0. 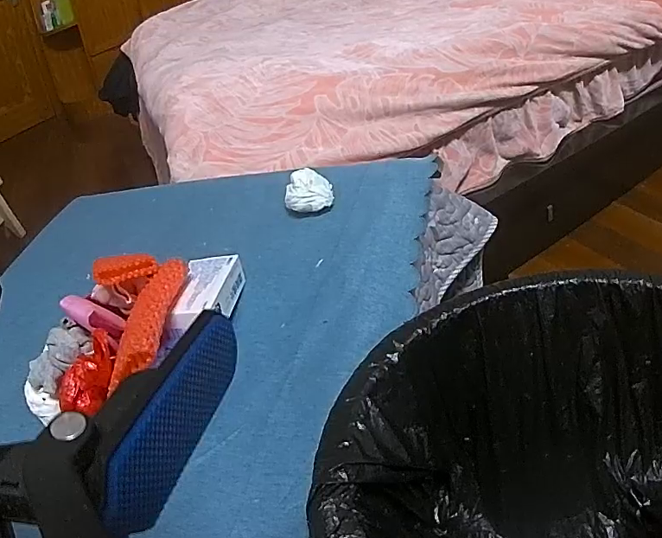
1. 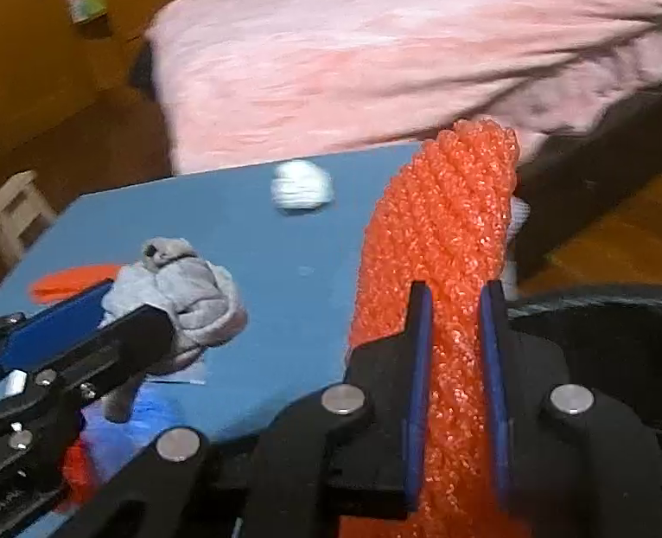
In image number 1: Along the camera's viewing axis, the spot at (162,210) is 645 millimeters out.
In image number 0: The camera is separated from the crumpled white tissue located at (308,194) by 584 millimeters.
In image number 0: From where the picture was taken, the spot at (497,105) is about 930 millimeters away.
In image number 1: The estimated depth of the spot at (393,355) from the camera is 96 millimeters.
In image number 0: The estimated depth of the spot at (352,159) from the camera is 839 millimeters.
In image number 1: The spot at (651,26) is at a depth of 854 millimeters.
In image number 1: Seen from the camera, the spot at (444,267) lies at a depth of 130 millimeters.
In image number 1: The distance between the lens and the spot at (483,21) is 814 millimeters.
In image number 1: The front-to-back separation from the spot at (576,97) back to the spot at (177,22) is 627 millimeters.
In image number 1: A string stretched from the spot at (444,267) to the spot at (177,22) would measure 1664 millimeters.
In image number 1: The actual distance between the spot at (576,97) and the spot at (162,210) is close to 760 millimeters.
